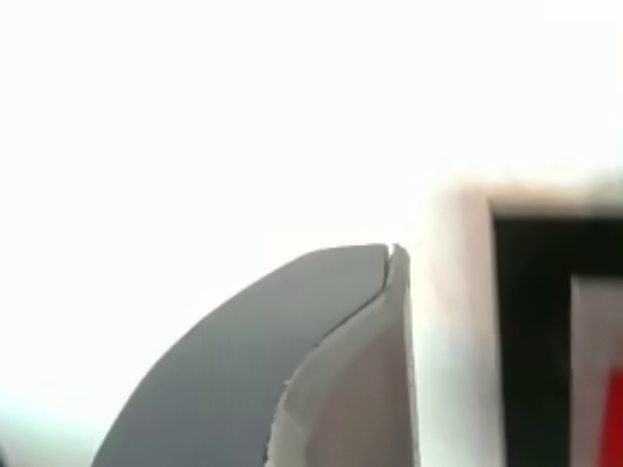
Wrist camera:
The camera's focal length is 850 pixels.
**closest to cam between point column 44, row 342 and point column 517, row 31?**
point column 517, row 31

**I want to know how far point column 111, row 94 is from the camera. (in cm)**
about 20.8cm

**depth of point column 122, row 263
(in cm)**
about 23.1cm

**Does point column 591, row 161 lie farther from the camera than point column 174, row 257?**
no

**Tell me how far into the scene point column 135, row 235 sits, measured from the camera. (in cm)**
about 22.5cm

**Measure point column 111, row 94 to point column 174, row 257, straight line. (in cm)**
about 4.3cm

